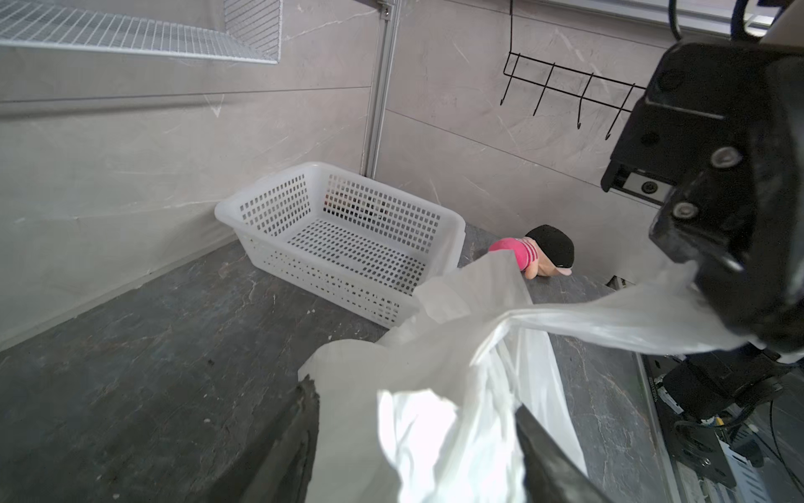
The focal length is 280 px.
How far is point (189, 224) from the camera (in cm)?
47.3
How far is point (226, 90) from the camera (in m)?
0.45
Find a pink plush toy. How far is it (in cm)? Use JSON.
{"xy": [545, 239], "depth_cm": 61.2}
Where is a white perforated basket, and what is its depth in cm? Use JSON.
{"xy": [350, 238], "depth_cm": 58.3}
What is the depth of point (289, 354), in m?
0.37
